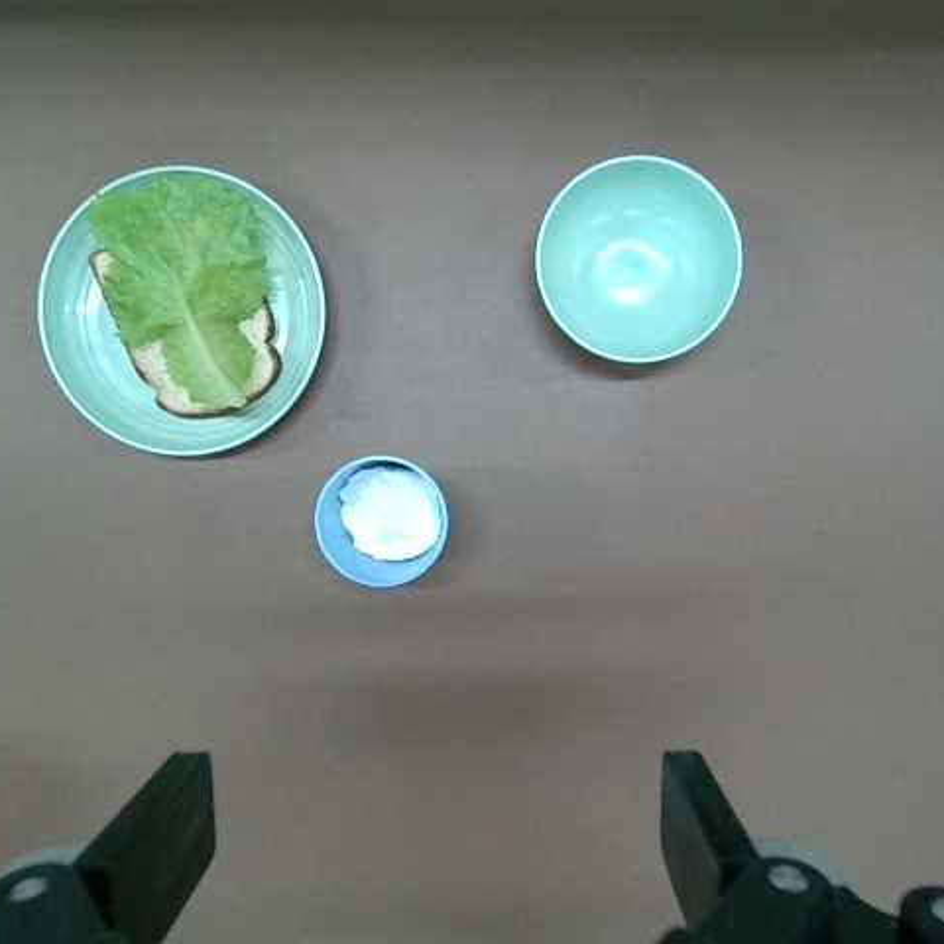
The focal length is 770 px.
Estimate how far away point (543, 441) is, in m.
0.55
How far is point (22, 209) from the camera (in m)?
0.55
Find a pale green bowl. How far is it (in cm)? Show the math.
Pixel: (642, 246)
Edge pixels: (535, 258), (742, 258)
Size in the image = 742 - 535 = 207 px
Physical size ~ 13.6 cm
Depth = focal length * physical size / size in the image = 770 * 13.6 / 207 = 50.6 cm
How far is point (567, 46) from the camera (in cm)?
54.1
